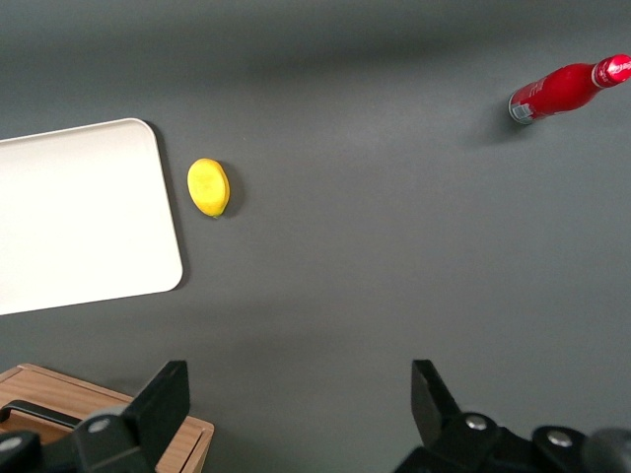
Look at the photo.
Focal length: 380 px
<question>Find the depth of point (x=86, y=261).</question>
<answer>~60.4 centimetres</answer>
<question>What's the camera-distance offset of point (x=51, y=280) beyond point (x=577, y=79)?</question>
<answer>~19.7 centimetres</answer>
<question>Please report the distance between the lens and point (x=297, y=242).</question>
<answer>~59.2 centimetres</answer>
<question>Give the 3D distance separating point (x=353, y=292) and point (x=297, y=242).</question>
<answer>~11.8 centimetres</answer>
